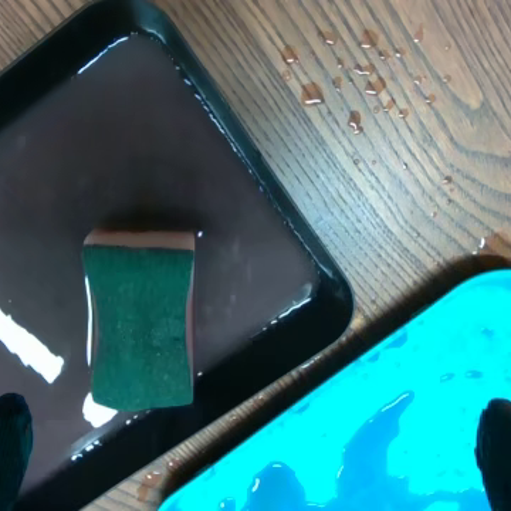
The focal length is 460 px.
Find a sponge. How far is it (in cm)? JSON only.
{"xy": [136, 263], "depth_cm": 22.2}
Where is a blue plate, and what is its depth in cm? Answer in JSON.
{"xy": [368, 447], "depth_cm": 30.4}
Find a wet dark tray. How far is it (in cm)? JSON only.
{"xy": [97, 141], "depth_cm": 23.3}
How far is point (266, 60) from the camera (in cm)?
23.3
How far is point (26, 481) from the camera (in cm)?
28.5
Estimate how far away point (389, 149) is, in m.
0.25
